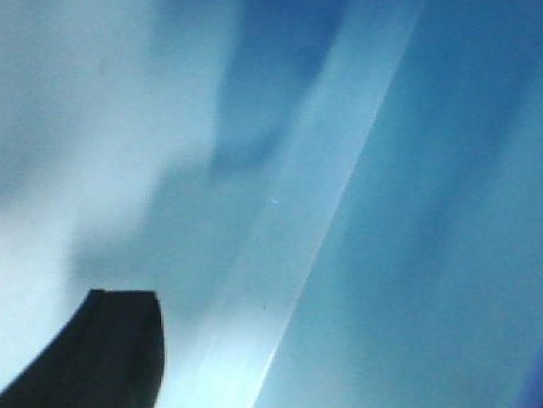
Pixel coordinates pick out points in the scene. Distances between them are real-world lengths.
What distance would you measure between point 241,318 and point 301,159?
4.8 cm

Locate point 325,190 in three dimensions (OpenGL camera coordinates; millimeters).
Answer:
(15, 4, -169)

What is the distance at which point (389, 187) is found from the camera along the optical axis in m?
0.141

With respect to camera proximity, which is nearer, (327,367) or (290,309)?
(327,367)

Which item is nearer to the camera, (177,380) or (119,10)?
(119,10)

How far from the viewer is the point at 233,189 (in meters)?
0.161

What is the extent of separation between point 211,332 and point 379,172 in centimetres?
6.5

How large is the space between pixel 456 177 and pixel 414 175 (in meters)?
0.019

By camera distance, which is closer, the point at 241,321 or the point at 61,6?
the point at 61,6

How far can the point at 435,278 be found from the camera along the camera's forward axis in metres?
0.105

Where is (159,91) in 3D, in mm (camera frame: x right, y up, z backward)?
(-27, 27, -148)

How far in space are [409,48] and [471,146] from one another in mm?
55

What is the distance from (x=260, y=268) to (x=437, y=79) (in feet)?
0.232

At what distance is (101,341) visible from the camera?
92mm

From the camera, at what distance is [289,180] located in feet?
0.542

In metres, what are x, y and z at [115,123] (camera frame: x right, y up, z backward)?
(-0.037, 0.019, -0.147)

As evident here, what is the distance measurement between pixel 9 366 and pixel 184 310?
4.4 centimetres

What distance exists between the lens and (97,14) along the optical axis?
138 millimetres

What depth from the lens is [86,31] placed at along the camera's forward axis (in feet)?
0.457

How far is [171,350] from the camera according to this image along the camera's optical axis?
0.170 m

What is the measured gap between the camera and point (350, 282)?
14.6cm
